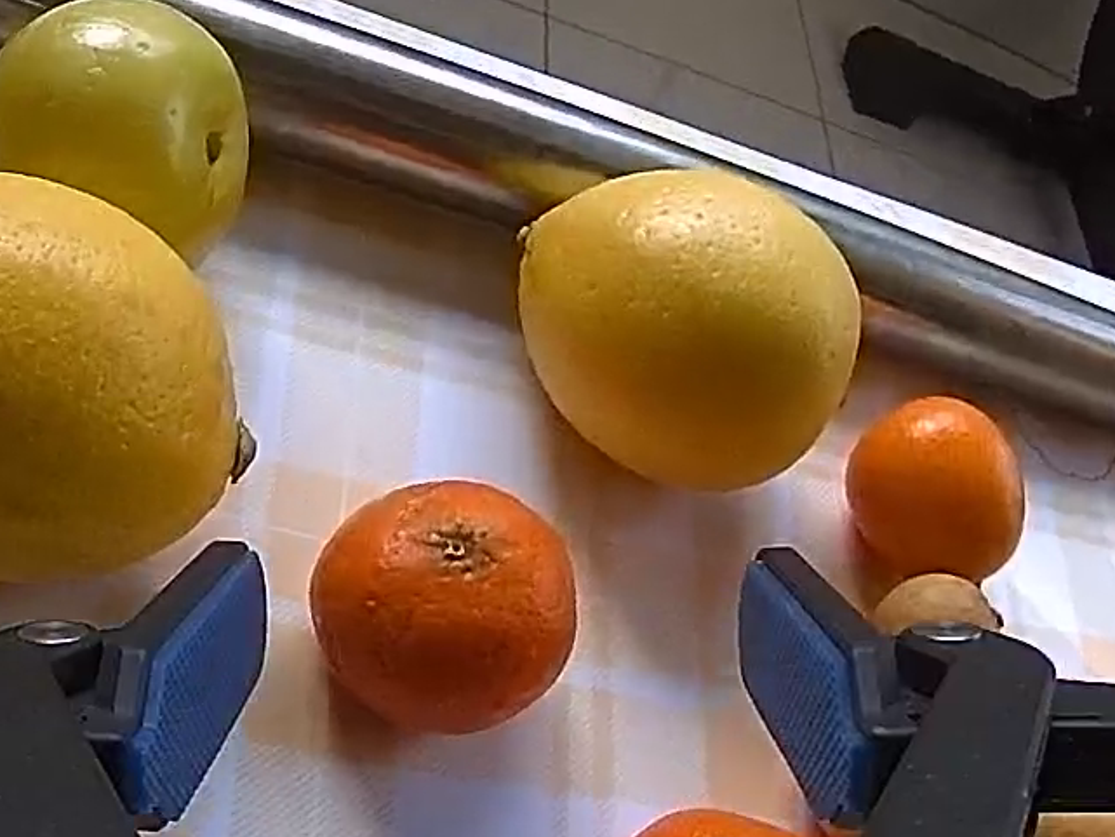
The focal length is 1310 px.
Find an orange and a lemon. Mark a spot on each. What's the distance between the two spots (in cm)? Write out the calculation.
Orange: at (440, 592), depth ≈ 17.8 cm
Lemon: at (693, 317), depth ≈ 21.2 cm
Offset in the image plane ≈ 5.4 cm
Depth offset = 21.2 - 17.8 = 3.4 cm
Straight-line distance = √(offset in the image plane² + depth offset²) = √(5.4² + 3.4²) = 6.4 cm
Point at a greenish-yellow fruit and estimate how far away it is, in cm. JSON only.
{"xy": [112, 98], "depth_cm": 19.1}
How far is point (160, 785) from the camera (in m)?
0.097
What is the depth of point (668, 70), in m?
1.183
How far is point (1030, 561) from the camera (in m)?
0.276
